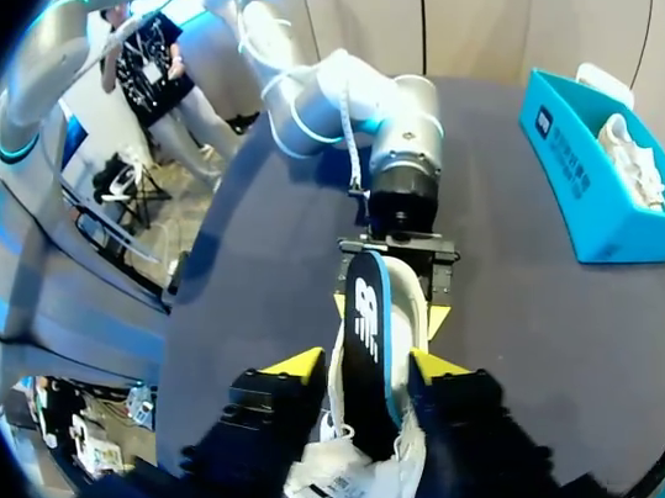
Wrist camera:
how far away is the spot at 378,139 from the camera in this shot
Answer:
313 mm
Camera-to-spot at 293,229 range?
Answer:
394 mm
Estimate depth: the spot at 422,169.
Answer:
234 mm
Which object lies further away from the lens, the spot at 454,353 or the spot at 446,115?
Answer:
the spot at 446,115
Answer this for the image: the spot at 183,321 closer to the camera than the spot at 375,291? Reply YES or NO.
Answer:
NO
